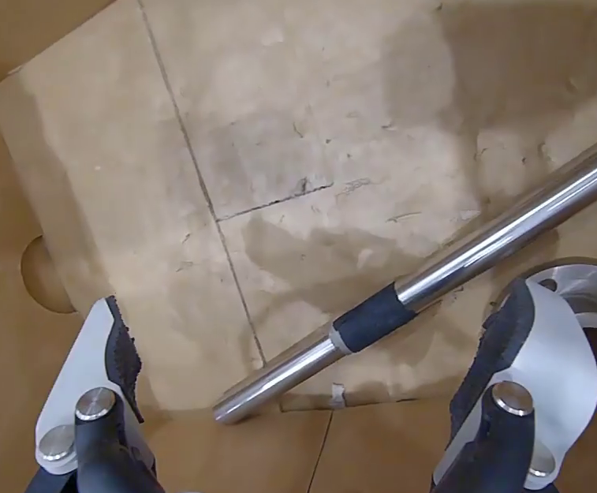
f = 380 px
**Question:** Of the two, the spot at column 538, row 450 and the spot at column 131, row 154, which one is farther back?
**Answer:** the spot at column 131, row 154

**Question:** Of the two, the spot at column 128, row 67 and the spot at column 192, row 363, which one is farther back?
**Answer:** the spot at column 192, row 363

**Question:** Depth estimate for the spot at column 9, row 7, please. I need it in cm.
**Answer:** approximately 14.6 cm

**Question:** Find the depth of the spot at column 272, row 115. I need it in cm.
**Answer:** approximately 16.7 cm

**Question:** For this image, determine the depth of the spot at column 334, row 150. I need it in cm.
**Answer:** approximately 16.2 cm

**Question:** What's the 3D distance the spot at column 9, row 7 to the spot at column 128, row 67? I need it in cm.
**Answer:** approximately 4.8 cm

